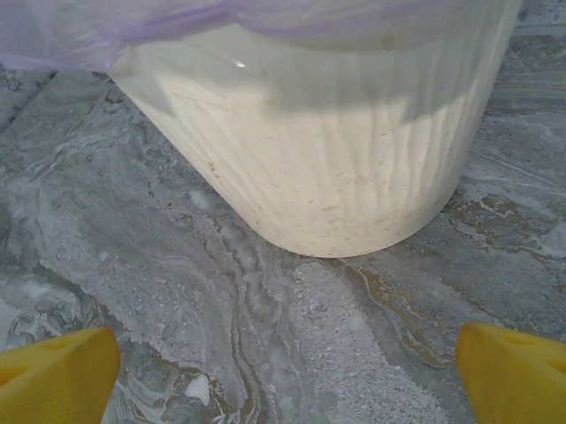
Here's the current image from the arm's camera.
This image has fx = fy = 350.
Does the camera see the worktop seen at (132, 265) from a shorter distance than the bin seen at (354, 160)?

nope

What's the camera depth reading for the point at (71, 34)? Round it.

around 0.12 m

Do you think the point at (66, 170) or the point at (86, 291) is closer to the camera?

the point at (86, 291)

Which sits further from the lens, the point at (110, 87) or the point at (340, 160)?

the point at (110, 87)

